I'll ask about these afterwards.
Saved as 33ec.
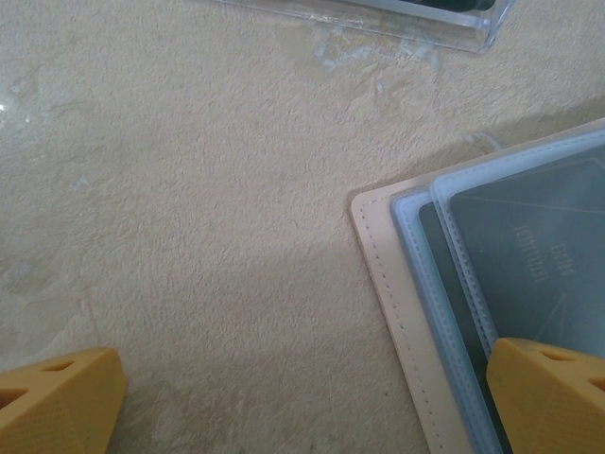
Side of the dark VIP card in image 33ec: right.
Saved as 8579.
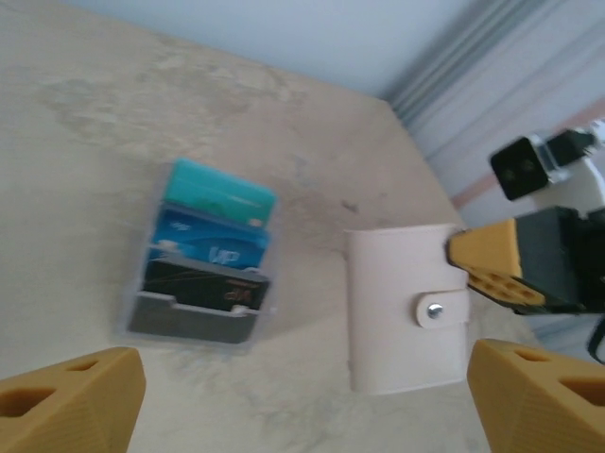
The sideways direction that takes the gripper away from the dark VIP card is right.
